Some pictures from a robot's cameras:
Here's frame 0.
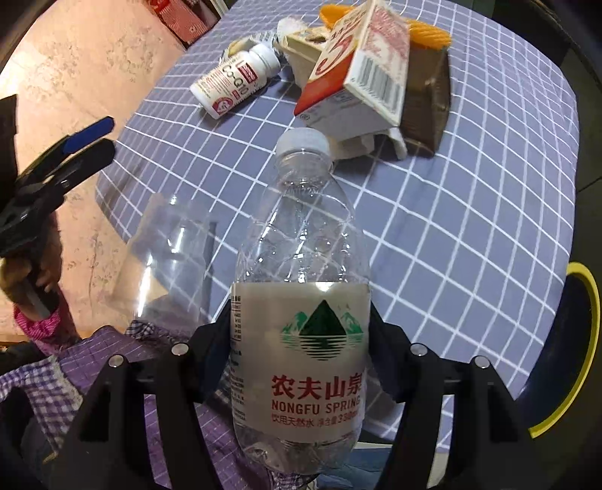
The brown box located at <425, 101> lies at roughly 10 cm from the camera.
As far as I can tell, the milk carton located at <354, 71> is 8 cm from the camera.
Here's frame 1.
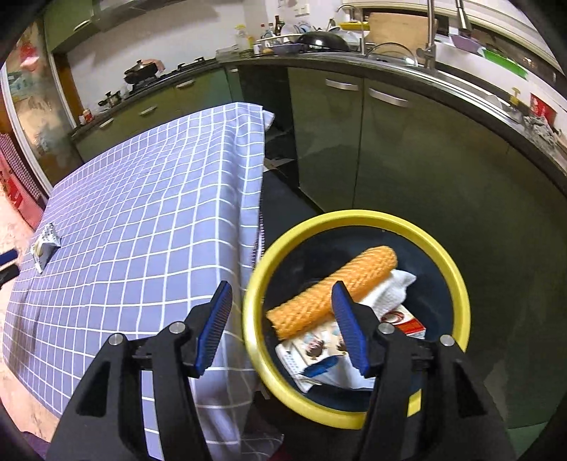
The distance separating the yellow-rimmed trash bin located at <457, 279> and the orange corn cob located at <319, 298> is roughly 16 cm.
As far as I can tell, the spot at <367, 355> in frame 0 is 9 cm from the camera.
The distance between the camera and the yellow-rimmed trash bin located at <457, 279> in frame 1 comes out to 17 cm.
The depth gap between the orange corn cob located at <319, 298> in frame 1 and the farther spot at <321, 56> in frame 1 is 38 cm.
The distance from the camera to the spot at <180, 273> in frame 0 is 18 cm.
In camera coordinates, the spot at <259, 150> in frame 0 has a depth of 18 cm.
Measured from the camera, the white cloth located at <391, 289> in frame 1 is 21 cm away.
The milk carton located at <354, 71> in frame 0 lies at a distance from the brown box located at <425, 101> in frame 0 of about 5 cm.
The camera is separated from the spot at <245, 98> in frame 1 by 122 cm.
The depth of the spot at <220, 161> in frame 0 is 19 cm.
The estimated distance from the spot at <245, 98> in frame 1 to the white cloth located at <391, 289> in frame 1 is 142 cm.
